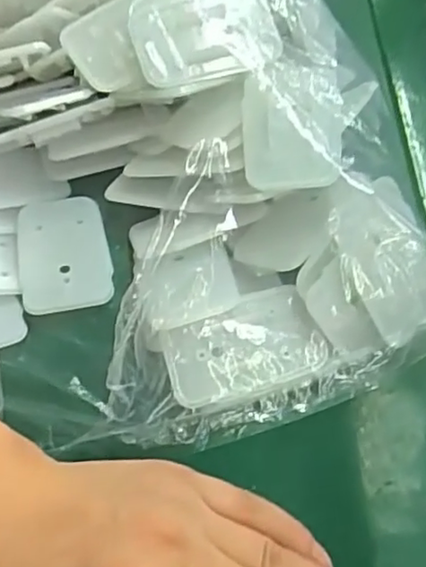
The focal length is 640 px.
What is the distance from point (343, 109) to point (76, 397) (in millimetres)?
180

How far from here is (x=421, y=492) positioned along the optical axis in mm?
250

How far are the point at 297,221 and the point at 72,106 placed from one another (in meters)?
0.125

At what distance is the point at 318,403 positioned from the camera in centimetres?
26.8

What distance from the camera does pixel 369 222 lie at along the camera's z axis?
0.266 m

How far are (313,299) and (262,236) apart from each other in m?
0.050

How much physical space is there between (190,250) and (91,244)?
5.4 centimetres

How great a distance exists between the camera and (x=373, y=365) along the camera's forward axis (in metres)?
0.270

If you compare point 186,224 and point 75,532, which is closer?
point 75,532

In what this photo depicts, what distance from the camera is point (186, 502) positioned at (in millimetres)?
223

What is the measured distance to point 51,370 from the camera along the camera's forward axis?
0.305 metres

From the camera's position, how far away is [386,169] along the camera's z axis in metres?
0.283

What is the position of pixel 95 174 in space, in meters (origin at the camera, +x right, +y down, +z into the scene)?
(-0.063, -0.059, 0.356)

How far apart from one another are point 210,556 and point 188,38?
229 mm

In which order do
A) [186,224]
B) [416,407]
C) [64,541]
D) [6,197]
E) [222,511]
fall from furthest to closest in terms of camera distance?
[6,197]
[186,224]
[416,407]
[222,511]
[64,541]

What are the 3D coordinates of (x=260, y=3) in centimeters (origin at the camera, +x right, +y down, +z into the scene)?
(2.3, -13.4, 31.5)

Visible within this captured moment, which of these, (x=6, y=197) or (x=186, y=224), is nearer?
(x=186, y=224)

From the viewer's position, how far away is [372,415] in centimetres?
26.9

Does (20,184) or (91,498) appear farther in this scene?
(20,184)

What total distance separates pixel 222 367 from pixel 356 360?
58 millimetres

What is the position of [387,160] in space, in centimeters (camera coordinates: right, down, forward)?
(7.8, -5.5, 28.7)

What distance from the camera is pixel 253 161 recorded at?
290 millimetres

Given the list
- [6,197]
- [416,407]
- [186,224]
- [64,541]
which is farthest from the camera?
[6,197]
